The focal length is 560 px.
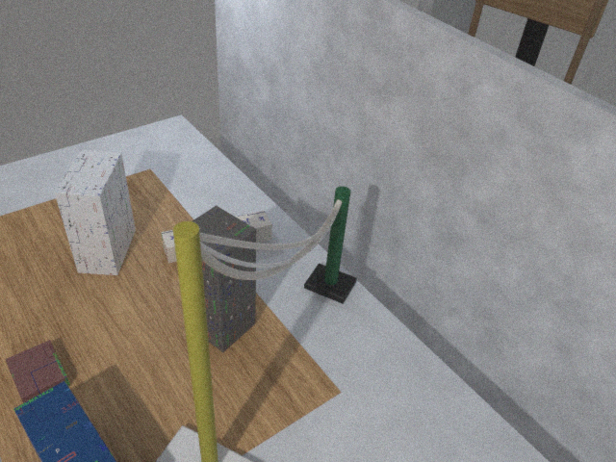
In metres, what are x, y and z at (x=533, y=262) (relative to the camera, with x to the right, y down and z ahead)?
(0.314, 0.043, 0.776)

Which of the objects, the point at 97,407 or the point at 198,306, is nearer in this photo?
the point at 198,306

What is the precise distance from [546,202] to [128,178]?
0.783 metres

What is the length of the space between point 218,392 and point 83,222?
32.8cm

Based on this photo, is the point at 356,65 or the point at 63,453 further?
the point at 356,65

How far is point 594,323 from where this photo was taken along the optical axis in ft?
2.399

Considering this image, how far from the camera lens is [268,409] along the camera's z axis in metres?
0.773

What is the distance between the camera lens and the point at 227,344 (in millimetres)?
836

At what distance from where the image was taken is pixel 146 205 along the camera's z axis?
107.5 centimetres

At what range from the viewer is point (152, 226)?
1.032m

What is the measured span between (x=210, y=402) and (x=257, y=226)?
0.447 m

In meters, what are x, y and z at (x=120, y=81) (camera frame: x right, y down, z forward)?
(-0.898, -0.719, 2.742)

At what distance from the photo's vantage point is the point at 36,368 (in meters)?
0.775

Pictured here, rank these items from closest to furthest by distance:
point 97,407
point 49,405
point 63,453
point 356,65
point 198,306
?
point 198,306, point 63,453, point 49,405, point 97,407, point 356,65

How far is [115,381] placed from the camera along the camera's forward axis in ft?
2.596

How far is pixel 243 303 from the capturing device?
2.678ft

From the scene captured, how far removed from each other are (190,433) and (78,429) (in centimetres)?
14.2

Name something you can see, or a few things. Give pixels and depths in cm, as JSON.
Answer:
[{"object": "box", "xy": [96, 212], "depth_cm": 84.8}]
